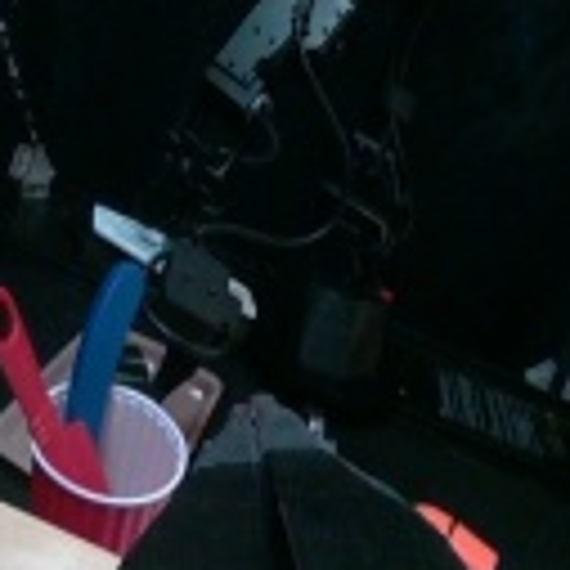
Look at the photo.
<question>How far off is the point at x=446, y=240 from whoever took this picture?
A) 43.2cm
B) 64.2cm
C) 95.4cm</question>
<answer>C</answer>
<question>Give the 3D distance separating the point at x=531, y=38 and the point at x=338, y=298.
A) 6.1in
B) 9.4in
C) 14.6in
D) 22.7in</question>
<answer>C</answer>
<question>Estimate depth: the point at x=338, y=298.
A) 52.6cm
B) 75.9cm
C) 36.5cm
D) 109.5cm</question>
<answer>B</answer>
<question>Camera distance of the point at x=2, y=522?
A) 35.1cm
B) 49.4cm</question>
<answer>A</answer>
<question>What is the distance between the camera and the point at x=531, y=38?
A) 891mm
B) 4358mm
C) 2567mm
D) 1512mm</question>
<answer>A</answer>
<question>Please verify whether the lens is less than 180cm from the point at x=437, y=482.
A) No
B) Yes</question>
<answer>B</answer>
